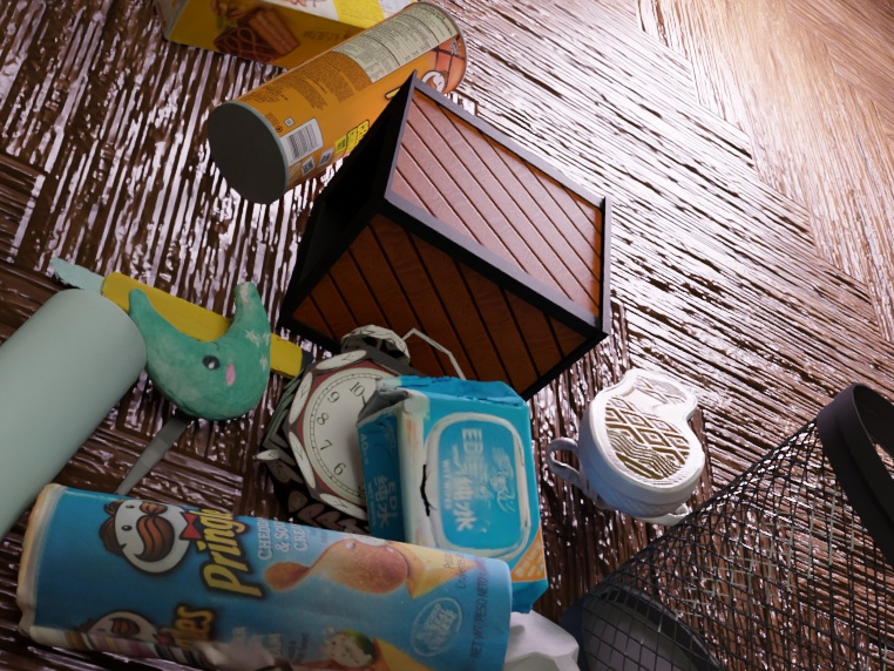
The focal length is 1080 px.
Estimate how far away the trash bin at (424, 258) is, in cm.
75.0
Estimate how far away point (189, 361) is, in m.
0.628
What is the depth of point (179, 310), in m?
0.671
